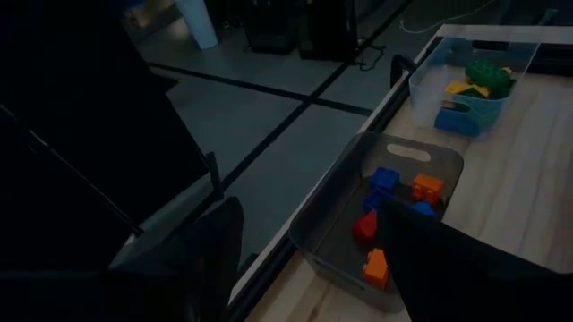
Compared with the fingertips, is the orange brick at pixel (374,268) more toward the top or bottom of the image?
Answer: Bottom.
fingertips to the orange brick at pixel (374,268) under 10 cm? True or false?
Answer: False.
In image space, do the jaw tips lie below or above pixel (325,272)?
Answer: Above.
